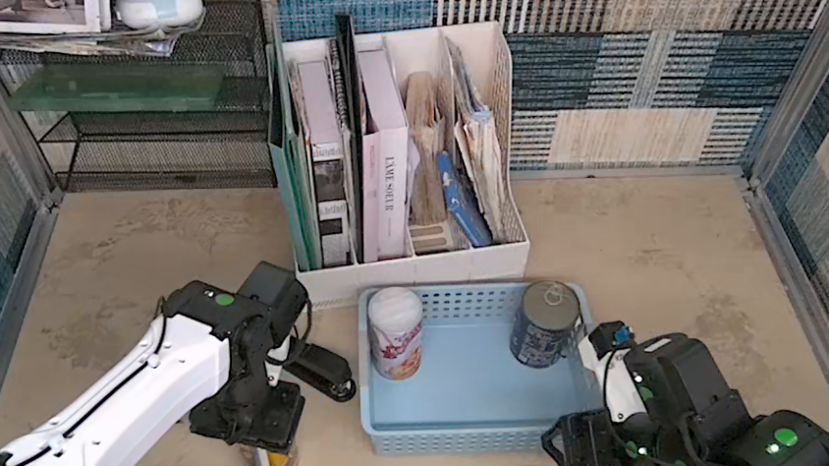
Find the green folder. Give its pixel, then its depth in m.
(286, 154), 0.843 m
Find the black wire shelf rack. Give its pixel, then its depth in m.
(176, 97), 0.957 m
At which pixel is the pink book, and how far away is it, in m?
(385, 224), 1.047 m
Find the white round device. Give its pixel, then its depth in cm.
(154, 2), 86.9 cm
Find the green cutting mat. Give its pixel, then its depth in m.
(165, 88), 1.031 m
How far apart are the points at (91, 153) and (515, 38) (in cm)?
69.0
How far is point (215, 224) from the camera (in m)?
1.179
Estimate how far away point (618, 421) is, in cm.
70.6
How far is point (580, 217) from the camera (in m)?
1.190
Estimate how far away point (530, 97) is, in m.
1.163
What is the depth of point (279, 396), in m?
0.769
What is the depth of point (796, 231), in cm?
118.1
